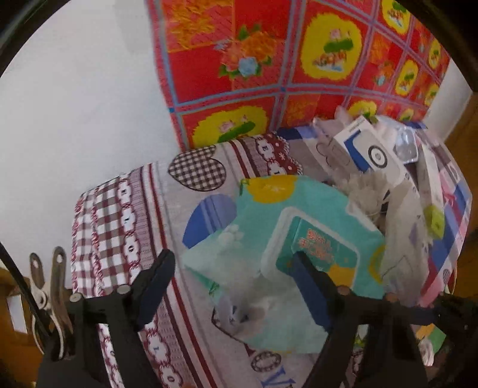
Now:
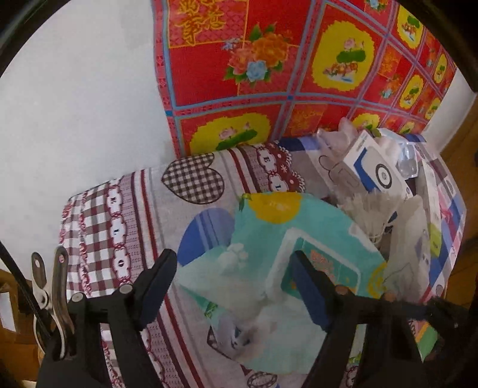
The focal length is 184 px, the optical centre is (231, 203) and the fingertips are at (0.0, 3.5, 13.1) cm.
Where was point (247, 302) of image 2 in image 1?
[243, 279]
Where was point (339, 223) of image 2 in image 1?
[336, 203]
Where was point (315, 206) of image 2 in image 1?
[311, 187]
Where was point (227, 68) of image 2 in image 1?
[220, 66]
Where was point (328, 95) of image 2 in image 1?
[320, 85]
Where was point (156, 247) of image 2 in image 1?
[163, 232]
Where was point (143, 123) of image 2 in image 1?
[149, 120]
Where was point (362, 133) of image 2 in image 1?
[357, 118]
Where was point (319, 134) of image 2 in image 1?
[315, 123]
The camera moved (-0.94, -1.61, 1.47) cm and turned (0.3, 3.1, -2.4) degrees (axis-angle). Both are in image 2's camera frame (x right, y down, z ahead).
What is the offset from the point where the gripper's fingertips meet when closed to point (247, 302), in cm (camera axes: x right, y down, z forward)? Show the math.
In image 1: (243, 279)
Lens distortion: too large to triangulate
Depth by eye ≈ 11.2 cm
Right of the camera ≈ 1.1 cm
Down from the camera ≈ 6.8 cm
From the fingertips = (right, down, depth) - fingertips = (1.1, 6.8, 11.2) - (0.0, 3.5, 13.1) = (1.1, 3.3, -1.9) cm
Between the fingers? no
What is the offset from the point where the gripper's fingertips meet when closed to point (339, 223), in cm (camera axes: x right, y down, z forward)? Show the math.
In image 1: (336, 203)
Lens distortion: too large to triangulate
Depth by eye ≈ 13.9 cm
Right of the camera ≈ 9.4 cm
Down from the camera ≈ 1.8 cm
From the fingertips = (right, down, depth) - fingertips = (9.4, 1.8, 13.9) - (0.0, 3.5, 13.1) = (9.4, -1.7, 0.8) cm
Between the fingers? no
